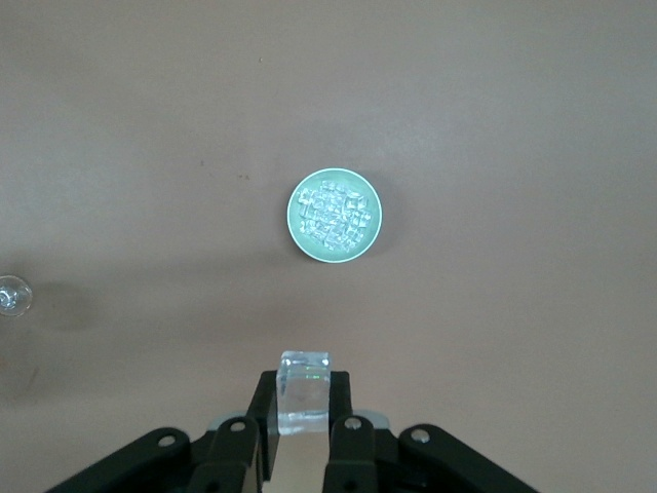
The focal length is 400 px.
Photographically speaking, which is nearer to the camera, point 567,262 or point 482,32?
point 482,32

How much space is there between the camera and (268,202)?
0.612m

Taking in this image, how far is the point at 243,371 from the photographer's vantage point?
654 mm

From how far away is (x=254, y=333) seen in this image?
2.111 feet

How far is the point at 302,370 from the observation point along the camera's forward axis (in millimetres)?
148

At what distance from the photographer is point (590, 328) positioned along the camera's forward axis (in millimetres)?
642

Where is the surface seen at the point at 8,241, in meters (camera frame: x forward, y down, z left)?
(0.622, -0.010, 0.509)

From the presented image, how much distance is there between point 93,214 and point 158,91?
0.702ft

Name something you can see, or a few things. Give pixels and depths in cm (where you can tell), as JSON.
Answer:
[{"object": "clear ice cube", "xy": [305, 390]}, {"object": "green ice bowl", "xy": [335, 215], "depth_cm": 59.0}]

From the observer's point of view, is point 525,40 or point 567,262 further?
point 567,262

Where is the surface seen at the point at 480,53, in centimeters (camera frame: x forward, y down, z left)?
(57.7, -28.4, -22.0)

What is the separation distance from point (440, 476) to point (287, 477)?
0.688 metres

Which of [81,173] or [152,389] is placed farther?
[152,389]

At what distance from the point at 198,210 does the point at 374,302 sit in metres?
0.311

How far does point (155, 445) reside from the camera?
0.346 feet

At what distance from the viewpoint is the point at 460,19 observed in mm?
570

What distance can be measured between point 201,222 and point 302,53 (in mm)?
293

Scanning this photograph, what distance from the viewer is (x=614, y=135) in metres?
0.594
